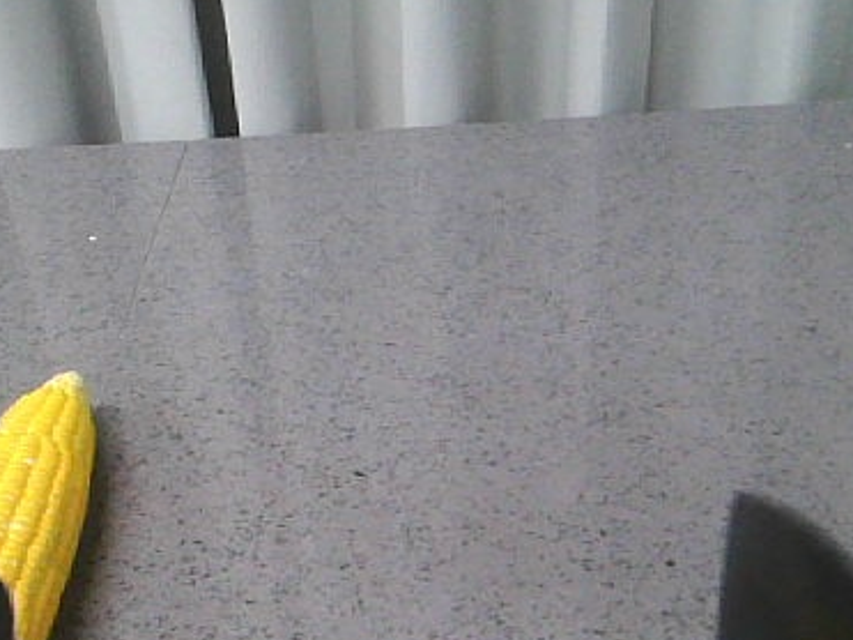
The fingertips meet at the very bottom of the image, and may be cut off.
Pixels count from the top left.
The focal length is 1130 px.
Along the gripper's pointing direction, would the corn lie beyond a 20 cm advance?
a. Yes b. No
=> a
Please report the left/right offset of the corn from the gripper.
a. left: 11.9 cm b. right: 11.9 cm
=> a
